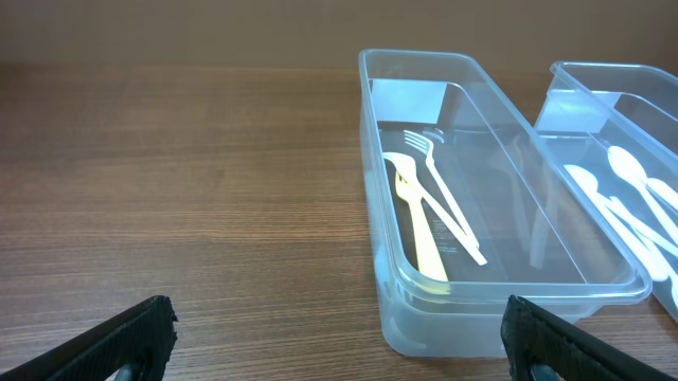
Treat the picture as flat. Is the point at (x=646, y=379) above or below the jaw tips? The point at (x=646, y=379) appears below the jaw tips in the picture.
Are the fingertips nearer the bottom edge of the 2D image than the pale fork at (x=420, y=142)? Yes.
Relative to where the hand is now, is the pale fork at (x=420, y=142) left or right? The answer is right.
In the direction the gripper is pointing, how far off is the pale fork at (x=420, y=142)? Looks like 34.0 cm.
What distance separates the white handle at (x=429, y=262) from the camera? Looks like 28.3 cm.
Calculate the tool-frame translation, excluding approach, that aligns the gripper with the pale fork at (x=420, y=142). You'd move 10.0 cm right and 6.1 cm down.
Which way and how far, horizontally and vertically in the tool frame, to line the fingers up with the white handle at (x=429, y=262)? Go 7.5 cm right and 10.6 cm down.
